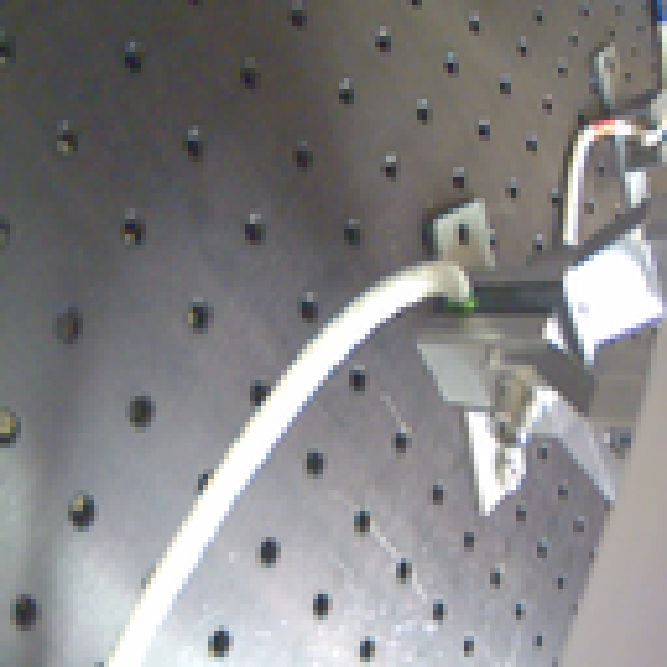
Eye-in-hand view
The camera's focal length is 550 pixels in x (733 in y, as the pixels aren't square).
Tell me: the surface at (184, 59) or the surface at (403, 409), which is nearer the camera? surface at (184, 59)
Tell me: the surface at (200, 341) or the surface at (518, 75), which is nearer the camera? surface at (200, 341)
Tell me: the surface at (487, 601) or the surface at (247, 403), which is nearer the camera? surface at (247, 403)
Please compute the straight-line distance between the surface at (487, 601) and the surface at (247, 403). [millimetres] 127
Could you estimate how far the surface at (487, 627) is from the camera in millimetres? 214
Tell me how far it is between the surface at (518, 75) and the surface at (200, 341). [millimetres] 173
